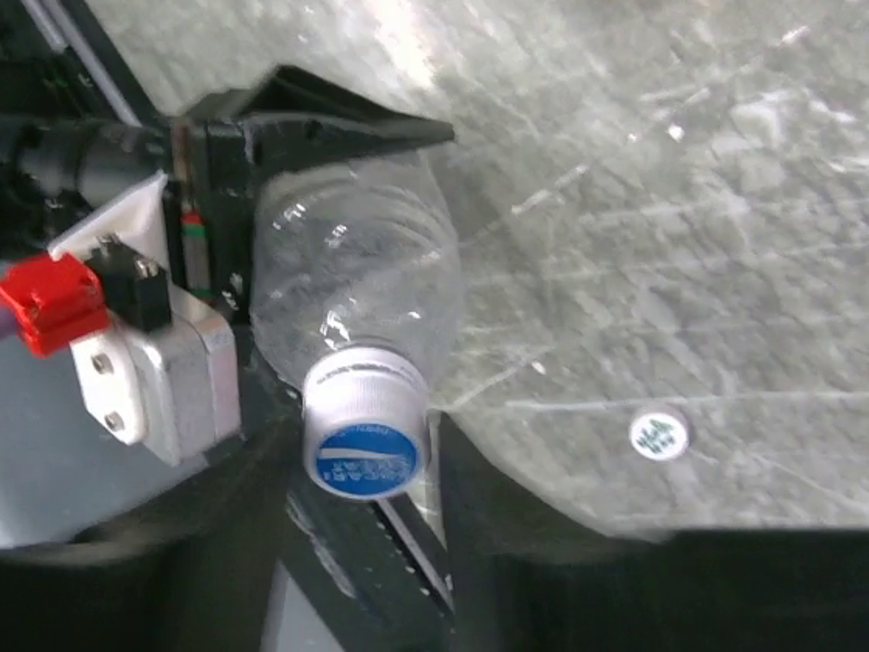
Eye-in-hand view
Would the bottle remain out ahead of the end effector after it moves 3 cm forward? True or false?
true
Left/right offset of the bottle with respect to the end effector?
0.3 cm to the left
